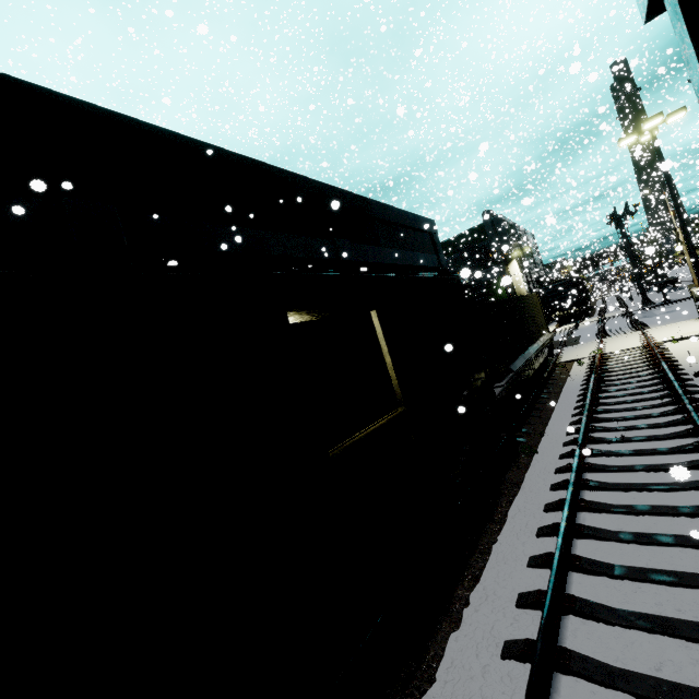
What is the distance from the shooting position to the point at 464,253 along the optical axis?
970 inches

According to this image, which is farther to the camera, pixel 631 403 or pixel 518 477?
pixel 631 403

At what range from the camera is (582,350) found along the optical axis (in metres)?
20.9

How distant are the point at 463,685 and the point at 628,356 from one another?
1715 centimetres

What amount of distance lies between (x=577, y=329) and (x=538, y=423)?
89.4ft

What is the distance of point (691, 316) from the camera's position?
22.5m

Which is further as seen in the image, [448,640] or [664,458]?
[664,458]

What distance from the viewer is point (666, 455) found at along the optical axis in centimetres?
686

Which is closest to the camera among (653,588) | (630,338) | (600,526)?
(653,588)

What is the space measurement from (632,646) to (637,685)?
1.59ft

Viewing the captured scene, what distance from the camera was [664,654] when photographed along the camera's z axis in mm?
3387

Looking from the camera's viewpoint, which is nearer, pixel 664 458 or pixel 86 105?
pixel 664 458

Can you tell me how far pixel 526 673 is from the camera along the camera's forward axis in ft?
11.8

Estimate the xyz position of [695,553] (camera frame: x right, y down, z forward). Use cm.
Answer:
(438, 258, 443)

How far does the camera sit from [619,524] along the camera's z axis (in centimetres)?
533

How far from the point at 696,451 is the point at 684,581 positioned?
3.84m

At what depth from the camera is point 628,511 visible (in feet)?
18.0

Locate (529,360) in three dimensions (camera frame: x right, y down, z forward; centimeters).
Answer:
(726, 46, 1412)

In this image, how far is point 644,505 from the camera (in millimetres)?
5531

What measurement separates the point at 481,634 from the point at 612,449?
563cm

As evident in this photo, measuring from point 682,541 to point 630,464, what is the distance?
2619 millimetres

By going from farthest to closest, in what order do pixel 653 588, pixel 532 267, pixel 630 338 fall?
pixel 532 267 → pixel 630 338 → pixel 653 588

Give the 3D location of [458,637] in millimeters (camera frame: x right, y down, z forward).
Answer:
(1364, 3612, 4387)
